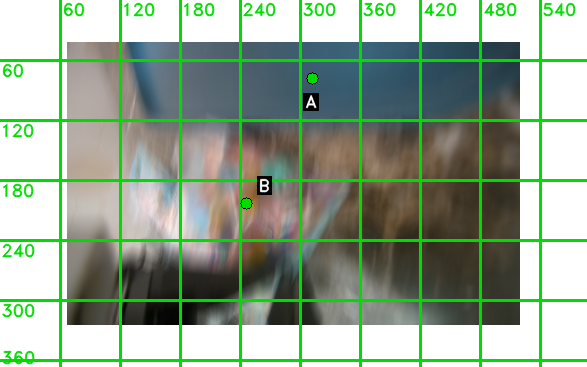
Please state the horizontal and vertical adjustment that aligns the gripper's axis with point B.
Left: 3.3 centimeters, up: 2.4 centimeters.
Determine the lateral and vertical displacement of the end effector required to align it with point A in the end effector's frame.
Right: 0.9 centimeters, up: 9.6 centimeters.
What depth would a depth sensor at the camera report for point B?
11.4 centimeters.
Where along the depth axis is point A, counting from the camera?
8.1 centimeters.
